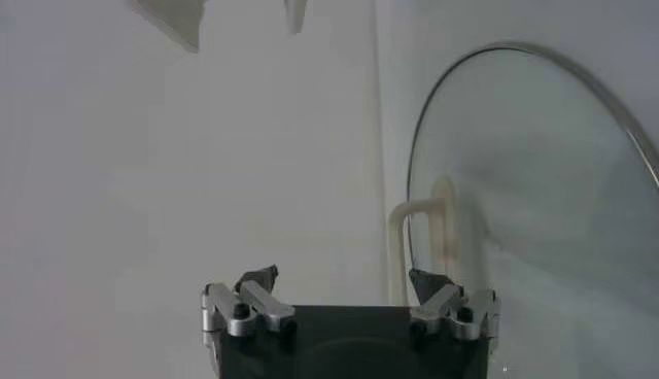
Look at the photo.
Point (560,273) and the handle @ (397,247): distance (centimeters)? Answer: about 10.5 centimeters
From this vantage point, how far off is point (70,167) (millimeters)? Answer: about 434 millimeters
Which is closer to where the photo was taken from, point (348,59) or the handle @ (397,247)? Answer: the handle @ (397,247)
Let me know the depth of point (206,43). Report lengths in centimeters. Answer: about 42.9 centimeters
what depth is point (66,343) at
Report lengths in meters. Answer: about 0.477 meters
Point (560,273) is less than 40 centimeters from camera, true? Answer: yes
